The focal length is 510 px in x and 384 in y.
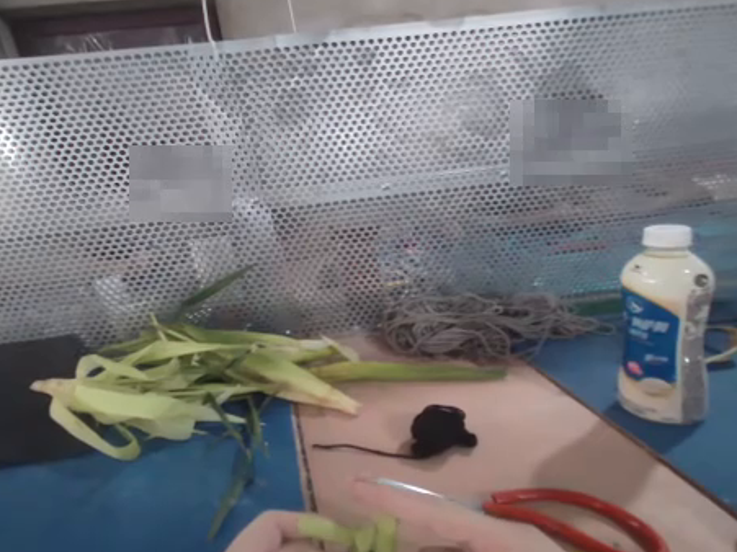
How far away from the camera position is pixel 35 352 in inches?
24.48

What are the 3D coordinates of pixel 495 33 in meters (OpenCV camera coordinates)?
(0.144, -0.376, 0.594)

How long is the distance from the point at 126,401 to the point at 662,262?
1.614ft

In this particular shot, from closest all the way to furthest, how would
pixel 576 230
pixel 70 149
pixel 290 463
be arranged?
pixel 290 463 < pixel 70 149 < pixel 576 230

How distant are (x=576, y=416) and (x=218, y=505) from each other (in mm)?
324

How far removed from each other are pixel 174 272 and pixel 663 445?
1.764 feet

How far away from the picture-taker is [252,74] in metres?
0.549

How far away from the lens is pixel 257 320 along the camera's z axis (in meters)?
0.677

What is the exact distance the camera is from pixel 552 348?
62.8 centimetres

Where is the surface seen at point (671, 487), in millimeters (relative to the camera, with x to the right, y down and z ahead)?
(209, 196, 411)

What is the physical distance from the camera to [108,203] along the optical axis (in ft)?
1.891

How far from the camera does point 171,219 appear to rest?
59.9 centimetres

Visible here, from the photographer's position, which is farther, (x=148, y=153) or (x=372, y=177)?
(x=372, y=177)

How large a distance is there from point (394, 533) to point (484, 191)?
52.4 cm

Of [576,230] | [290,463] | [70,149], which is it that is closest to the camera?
[290,463]

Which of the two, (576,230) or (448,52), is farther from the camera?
(576,230)

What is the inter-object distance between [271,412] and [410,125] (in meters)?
0.455

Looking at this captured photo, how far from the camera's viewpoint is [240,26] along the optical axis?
214.1 centimetres

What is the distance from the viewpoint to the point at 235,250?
635mm

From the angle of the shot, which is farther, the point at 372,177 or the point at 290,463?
the point at 372,177

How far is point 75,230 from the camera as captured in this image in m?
0.582

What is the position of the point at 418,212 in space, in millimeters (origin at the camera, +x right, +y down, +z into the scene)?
(59, -110, 665)

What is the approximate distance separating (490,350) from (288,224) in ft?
1.004
